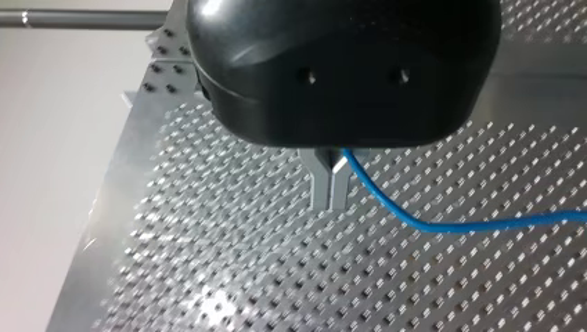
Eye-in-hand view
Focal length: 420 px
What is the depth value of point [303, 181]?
43.0 cm
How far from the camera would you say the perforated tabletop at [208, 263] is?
40.3 cm
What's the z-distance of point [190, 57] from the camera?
52.8 cm
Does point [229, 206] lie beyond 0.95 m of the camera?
No
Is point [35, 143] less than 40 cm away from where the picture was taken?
No
